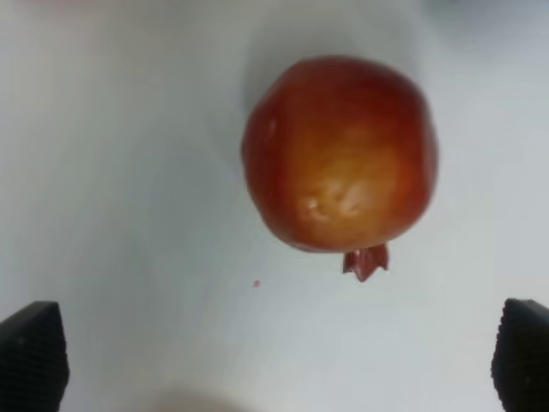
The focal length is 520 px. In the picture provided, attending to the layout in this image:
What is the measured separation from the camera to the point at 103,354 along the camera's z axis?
23.3 cm

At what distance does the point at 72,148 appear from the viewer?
0.718ft

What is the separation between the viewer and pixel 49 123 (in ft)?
0.713

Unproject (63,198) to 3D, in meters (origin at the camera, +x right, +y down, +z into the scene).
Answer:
(-0.090, -0.003, 0.223)

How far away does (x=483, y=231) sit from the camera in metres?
0.226

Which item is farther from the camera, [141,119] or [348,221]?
[141,119]

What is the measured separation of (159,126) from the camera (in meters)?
0.218

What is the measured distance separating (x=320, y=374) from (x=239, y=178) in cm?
9.4

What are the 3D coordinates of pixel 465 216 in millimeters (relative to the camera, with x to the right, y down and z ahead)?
(81, 4, 225)

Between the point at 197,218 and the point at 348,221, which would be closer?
the point at 348,221

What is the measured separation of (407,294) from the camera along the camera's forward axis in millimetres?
229

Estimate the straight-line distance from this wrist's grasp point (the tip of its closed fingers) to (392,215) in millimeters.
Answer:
59

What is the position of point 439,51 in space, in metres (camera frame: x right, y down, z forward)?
(0.067, -0.063, 0.215)

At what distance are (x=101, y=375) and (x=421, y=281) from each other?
0.147 meters

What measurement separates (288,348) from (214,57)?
0.421 feet

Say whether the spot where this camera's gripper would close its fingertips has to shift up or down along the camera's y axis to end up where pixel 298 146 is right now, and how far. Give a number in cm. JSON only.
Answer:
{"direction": "up", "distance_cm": 4.8}

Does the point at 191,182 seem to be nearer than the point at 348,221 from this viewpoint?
No

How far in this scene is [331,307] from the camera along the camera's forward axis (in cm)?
22.9

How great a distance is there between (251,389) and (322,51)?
0.492 ft

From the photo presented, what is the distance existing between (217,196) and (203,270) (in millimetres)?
33

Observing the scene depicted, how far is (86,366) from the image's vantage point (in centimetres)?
23.4

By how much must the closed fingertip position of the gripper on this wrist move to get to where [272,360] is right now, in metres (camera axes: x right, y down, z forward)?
(-0.004, 0.038, 0.112)

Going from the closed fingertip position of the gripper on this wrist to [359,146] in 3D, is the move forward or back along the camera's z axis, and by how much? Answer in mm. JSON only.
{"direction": "forward", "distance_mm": 33}

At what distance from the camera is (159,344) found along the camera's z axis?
0.761 ft

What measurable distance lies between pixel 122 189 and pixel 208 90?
0.182 feet
